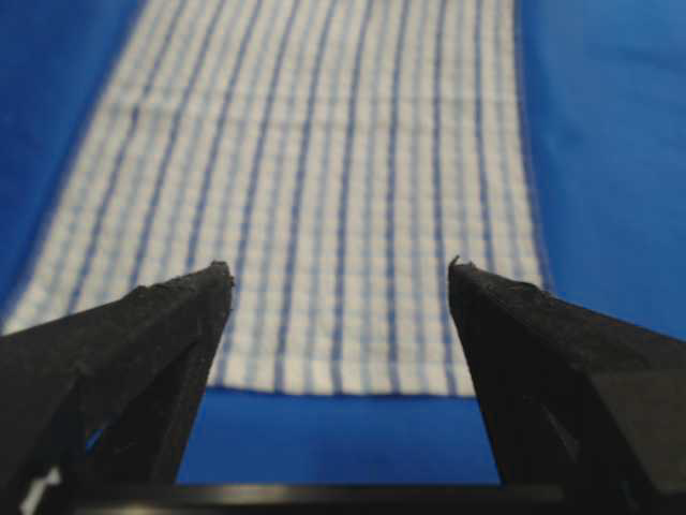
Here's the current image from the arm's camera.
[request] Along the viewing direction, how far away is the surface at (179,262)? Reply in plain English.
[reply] The surface at (179,262) is at a depth of 35.3 cm.
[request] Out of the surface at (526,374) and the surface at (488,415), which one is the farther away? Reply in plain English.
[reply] As for the surface at (526,374) and the surface at (488,415), the farther away is the surface at (488,415).
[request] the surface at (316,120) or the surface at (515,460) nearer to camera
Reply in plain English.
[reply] Between the surface at (515,460) and the surface at (316,120), the nearer to the camera turns out to be the surface at (515,460).
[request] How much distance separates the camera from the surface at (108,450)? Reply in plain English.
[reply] The estimated depth of the surface at (108,450) from the camera is 12.7 cm.
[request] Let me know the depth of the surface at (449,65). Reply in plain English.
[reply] The distance from the camera to the surface at (449,65) comes out to 44.9 cm.
